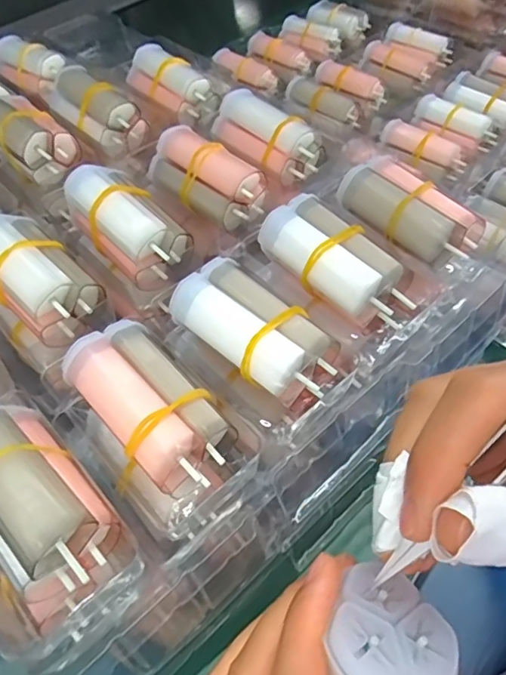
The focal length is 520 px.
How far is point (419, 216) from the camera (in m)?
0.235
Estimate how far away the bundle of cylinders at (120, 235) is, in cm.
24.8
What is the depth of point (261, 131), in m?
0.280
